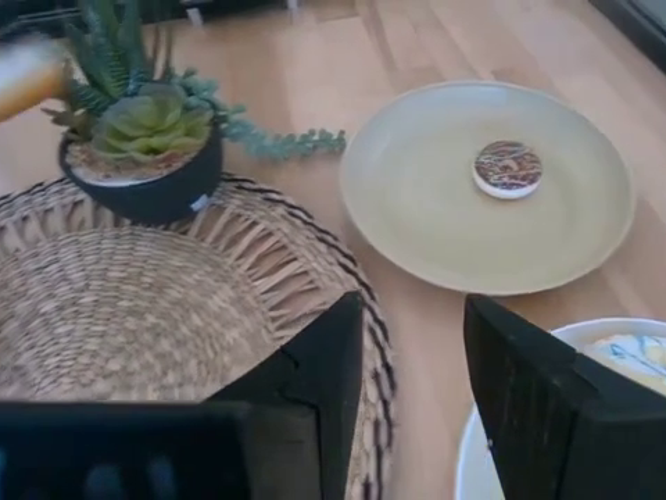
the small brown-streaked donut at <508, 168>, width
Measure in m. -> roughly 0.046 meters
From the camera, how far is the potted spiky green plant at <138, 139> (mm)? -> roughly 260 millimeters
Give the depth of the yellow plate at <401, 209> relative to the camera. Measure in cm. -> roughly 31.9 centimeters
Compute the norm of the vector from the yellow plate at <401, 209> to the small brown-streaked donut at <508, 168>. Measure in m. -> roughly 0.082 meters
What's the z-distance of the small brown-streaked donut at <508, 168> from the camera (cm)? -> roughly 32.1 centimeters
